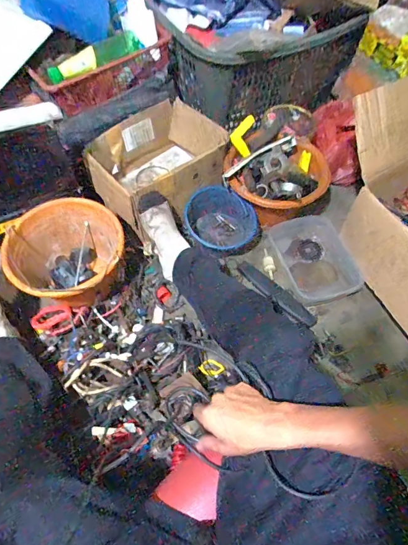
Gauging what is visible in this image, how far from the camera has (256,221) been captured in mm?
966

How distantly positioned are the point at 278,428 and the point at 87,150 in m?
0.766

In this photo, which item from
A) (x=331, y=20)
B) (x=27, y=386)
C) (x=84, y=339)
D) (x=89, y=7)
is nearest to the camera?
(x=27, y=386)

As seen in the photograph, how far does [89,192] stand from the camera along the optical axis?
37.15 inches

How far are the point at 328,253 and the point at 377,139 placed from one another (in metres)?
0.286

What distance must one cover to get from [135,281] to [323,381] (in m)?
0.517

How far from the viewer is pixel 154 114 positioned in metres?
1.000

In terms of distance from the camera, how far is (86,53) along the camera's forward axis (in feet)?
2.861

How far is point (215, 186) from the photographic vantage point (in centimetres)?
101.2

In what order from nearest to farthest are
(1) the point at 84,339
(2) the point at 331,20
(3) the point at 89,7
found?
1. (1) the point at 84,339
2. (3) the point at 89,7
3. (2) the point at 331,20

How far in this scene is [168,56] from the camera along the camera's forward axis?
3.193ft

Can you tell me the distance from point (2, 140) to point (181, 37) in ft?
1.573

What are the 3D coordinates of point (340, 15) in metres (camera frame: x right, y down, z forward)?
(0.342, -0.632, 0.994)

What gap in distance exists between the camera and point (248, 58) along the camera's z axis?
0.951m

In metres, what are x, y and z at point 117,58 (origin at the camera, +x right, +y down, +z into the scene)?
(-0.201, -0.492, 0.934)

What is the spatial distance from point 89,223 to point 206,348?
0.426m

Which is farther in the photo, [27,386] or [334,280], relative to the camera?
[334,280]

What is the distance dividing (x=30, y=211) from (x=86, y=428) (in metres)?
0.511

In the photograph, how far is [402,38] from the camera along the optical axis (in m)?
0.969

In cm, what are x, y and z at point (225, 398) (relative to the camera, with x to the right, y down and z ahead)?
(2.9, 16.7, 46.1)

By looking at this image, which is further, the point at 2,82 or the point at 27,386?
the point at 2,82

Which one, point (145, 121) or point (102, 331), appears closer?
point (102, 331)

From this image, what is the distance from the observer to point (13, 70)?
0.838 meters
